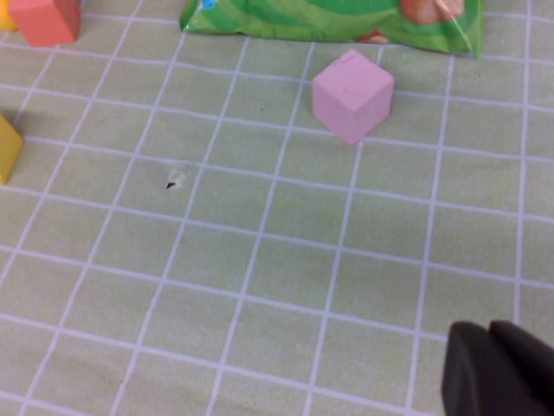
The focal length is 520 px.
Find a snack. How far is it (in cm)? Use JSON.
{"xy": [434, 25], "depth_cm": 33.6}
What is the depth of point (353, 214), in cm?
31.8
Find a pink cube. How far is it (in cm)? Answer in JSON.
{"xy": [352, 88], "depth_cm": 31.7}
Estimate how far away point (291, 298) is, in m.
0.297
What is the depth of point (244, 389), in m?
0.277
